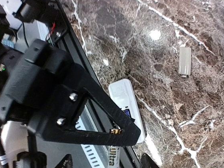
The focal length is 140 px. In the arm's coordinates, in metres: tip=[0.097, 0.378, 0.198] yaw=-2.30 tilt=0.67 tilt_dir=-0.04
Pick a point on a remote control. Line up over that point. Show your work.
Remote control: pixel (126, 105)
Going straight down, the gripper lands at: (114, 153)
Offset right in the image: about -0.041 m, after correcting for the viewing angle (in raw pixels, the point is right of the landing spot)
Offset up in the image: about 0.034 m
Image right, in the arm's axes = (cos(yaw), sin(yaw)) = (cos(-2.30), sin(-2.30)) = (-0.666, -0.746)
Image up, in the arm's axes = (-sin(yaw), cos(yaw)) = (0.746, -0.666)
Move = offset right * image right + offset up * image up = -0.041 * (-0.666, -0.746) + 0.034 * (0.746, -0.666) = (0.053, 0.008) m
Goal = tip + move = (0.097, 0.378) + (0.053, 0.008) = (0.150, 0.386) m
Length of the move = sqrt(0.053^2 + 0.008^2) = 0.054 m
Lined up to begin with (within 0.02 m)? 0.054 >= 0.02, so no
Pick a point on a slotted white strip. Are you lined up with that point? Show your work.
Slotted white strip: pixel (95, 164)
Going straight down, the gripper lands at: (114, 153)
Offset right in the image: about -0.127 m
Offset up in the image: about -0.122 m
Image right, in the arm's axes = (cos(yaw), sin(yaw)) = (cos(-2.30), sin(-2.30)) = (-0.666, -0.746)
Image up, in the arm's axes = (-sin(yaw), cos(yaw)) = (0.746, -0.666)
Move = offset right * image right + offset up * image up = -0.127 * (-0.666, -0.746) + (-0.122) * (0.746, -0.666) = (-0.006, 0.176) m
Goal = tip + move = (0.097, 0.378) + (-0.006, 0.176) = (0.091, 0.554) m
Length of the move = sqrt((-0.006)^2 + 0.176^2) = 0.176 m
Lined up (within 0.02 m)? 0.176 >= 0.02, so no
